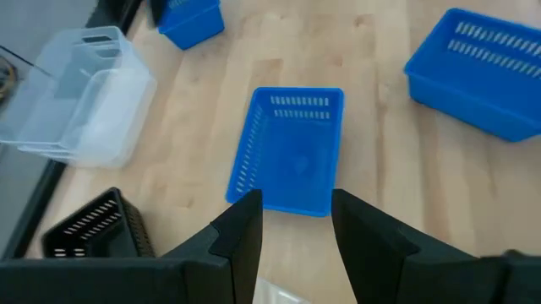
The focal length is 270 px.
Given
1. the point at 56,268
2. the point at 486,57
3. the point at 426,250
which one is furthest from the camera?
the point at 486,57

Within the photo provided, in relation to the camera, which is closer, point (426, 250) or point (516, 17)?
point (426, 250)

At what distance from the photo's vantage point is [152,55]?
20.26 inches

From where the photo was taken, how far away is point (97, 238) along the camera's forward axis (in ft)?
1.220

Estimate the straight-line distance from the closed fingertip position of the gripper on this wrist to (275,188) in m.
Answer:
0.238

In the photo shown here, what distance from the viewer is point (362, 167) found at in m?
0.333

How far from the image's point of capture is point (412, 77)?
307mm

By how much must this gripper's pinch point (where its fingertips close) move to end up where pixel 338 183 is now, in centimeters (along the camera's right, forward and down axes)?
(6.9, 22.2, 1.6)

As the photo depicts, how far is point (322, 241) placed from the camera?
30.9 cm

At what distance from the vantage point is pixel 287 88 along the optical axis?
33.8cm

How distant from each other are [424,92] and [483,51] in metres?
0.101

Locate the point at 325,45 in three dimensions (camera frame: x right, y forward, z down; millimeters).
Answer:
(81, 425, -171)

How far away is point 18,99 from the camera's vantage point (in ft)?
1.290

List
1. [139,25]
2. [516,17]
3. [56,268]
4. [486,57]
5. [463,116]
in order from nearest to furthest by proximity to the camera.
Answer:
[56,268] → [463,116] → [486,57] → [516,17] → [139,25]

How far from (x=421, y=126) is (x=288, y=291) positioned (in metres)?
0.251

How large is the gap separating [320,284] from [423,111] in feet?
0.801

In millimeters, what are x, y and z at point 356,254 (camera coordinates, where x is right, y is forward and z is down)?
(25, 81, 30)

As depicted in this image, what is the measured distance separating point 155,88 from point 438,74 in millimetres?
438

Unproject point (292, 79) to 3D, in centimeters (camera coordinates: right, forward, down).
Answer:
(2.9, 41.3, -11.3)

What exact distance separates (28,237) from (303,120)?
441mm

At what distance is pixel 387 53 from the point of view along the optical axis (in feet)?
1.283

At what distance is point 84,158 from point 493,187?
510mm

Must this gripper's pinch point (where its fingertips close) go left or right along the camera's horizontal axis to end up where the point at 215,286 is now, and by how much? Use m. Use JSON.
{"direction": "left", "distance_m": 0.020}

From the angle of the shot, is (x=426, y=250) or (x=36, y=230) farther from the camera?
(x=36, y=230)

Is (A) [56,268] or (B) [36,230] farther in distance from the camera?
(B) [36,230]

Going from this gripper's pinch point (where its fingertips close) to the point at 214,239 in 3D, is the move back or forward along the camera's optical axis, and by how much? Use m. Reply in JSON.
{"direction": "back", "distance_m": 0.044}

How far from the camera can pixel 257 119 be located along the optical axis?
352 mm
